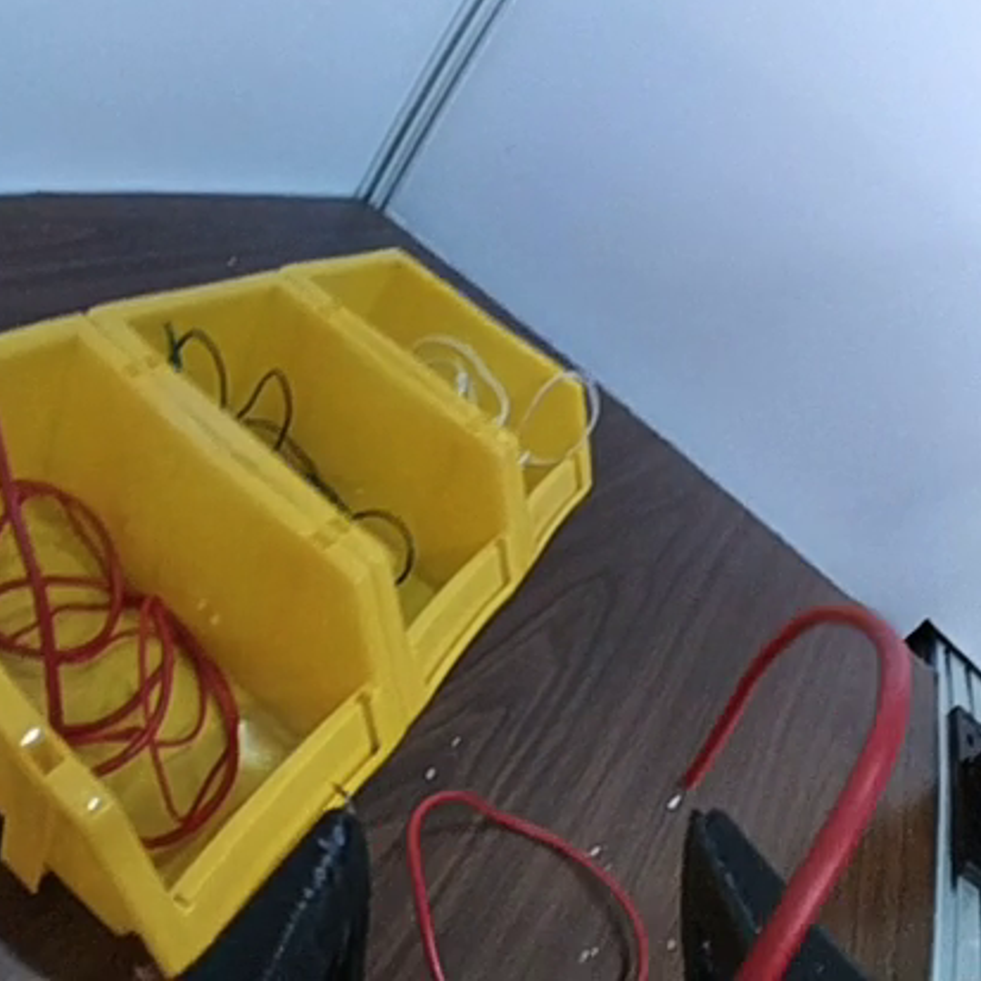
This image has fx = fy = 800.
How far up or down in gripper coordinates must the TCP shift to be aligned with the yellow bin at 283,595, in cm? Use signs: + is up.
-6.0

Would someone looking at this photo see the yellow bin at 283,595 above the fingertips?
yes

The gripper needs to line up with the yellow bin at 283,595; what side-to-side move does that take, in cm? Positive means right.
-7.6

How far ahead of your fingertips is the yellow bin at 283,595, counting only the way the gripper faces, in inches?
5.4

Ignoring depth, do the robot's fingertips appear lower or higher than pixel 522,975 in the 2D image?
higher

